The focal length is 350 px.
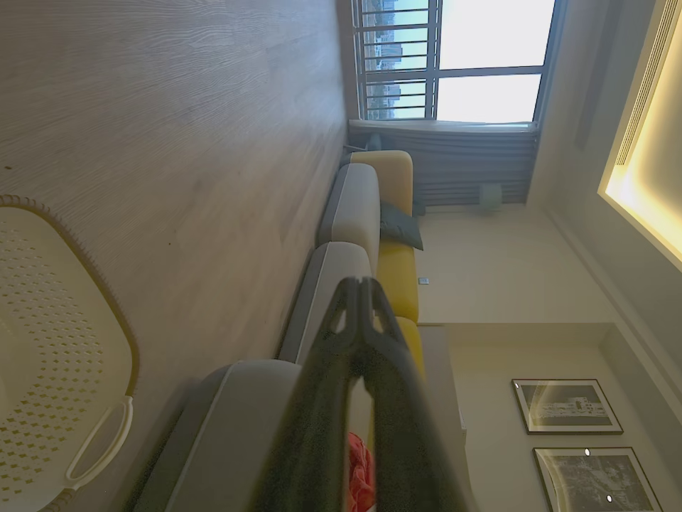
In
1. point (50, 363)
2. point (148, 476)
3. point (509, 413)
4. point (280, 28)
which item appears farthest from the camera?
point (509, 413)

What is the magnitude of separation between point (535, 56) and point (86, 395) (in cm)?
498.3

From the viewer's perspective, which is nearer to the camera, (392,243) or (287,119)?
(287,119)

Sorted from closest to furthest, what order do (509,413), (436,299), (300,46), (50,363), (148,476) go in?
(50,363) → (148,476) → (300,46) → (509,413) → (436,299)

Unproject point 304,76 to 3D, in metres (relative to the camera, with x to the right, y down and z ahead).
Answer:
(-0.215, -1.047, 2.006)

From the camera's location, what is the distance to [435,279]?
3.146 metres

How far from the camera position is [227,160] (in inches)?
43.07

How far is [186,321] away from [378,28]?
377.0 cm

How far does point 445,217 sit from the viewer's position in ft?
13.324

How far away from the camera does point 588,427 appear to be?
241.4 centimetres

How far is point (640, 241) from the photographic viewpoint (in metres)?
2.817

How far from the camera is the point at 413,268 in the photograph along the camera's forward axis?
273.0 centimetres

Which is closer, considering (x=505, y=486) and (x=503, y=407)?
(x=505, y=486)

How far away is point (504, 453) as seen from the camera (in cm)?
233.4

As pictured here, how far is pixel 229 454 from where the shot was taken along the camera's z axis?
0.664 metres

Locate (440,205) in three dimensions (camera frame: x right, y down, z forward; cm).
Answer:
(123.4, -63.0, 425.8)

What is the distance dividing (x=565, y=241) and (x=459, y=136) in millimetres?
1655

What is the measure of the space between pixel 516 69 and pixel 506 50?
0.837 ft

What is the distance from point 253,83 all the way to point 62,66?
2.671ft

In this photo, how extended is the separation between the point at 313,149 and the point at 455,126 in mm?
2335

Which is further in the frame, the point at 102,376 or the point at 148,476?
the point at 148,476

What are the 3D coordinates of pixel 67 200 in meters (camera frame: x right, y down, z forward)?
(-0.431, -0.089, 0.568)

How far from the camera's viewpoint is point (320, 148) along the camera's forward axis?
239.3 centimetres
